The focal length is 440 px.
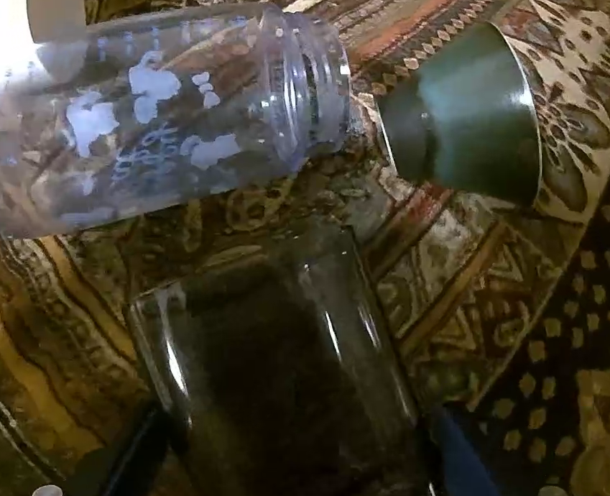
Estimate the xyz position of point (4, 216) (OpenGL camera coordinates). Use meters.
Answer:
(-0.096, 0.012, -0.118)

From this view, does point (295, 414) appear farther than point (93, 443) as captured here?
No

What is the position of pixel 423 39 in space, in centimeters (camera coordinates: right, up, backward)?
(6.4, 11.4, -21.6)

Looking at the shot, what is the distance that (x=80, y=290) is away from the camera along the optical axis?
152 mm

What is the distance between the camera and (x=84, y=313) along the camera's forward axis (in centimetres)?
15.0

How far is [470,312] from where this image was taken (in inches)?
6.70

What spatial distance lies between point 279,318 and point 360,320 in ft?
0.069

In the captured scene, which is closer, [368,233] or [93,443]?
[93,443]

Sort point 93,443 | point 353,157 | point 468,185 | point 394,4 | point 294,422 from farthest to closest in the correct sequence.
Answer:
point 394,4 > point 353,157 > point 468,185 > point 93,443 > point 294,422

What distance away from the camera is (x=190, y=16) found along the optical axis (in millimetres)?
125

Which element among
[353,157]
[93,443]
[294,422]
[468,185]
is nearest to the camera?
[294,422]

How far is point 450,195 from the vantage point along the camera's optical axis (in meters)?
0.183

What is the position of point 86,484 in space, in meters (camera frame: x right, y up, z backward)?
(-0.044, -0.047, -0.072)

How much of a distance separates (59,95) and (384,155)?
0.130 meters

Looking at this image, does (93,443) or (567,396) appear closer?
(93,443)

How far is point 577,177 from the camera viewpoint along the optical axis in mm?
202

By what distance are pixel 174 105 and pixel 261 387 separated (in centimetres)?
8.3

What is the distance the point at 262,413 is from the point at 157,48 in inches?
4.29

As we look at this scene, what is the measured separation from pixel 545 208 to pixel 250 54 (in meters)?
0.154

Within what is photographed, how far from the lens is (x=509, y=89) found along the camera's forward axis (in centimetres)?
13.1

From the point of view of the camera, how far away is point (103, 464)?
0.078m

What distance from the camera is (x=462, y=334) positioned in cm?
16.7

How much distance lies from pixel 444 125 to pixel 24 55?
0.472 feet
